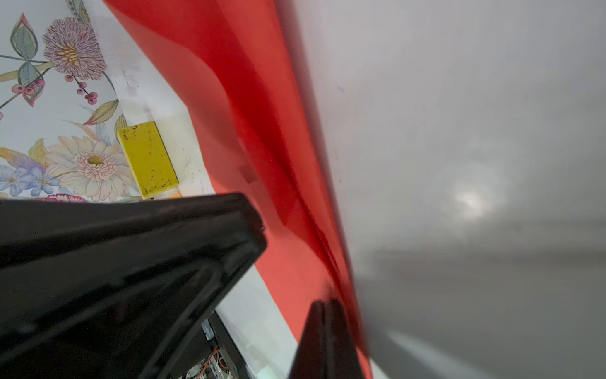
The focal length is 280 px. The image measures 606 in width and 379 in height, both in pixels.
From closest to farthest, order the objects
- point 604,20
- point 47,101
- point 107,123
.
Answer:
point 604,20, point 47,101, point 107,123

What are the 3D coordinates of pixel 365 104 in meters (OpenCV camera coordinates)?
(0.013, -0.016, 0.053)

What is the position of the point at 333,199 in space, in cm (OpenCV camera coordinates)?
(0.9, 0.2, 7.7)

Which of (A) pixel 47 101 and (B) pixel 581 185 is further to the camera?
(A) pixel 47 101

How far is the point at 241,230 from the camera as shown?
0.249 ft

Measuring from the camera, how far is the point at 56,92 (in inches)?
18.64

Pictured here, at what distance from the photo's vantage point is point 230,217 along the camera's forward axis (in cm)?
7.6

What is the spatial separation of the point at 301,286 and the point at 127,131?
0.224 metres

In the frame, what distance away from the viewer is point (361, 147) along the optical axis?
0.060m

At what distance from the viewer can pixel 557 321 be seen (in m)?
0.041

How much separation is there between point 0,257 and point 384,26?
0.308 ft

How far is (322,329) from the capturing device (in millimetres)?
82

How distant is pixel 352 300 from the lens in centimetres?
8.5

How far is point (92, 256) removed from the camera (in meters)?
0.069

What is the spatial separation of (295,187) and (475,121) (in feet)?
0.173

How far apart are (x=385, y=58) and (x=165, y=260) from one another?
0.213 ft

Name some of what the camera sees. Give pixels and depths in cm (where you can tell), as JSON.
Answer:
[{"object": "paper", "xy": [194, 30]}, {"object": "small yellow block", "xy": [146, 158], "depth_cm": 25.8}]
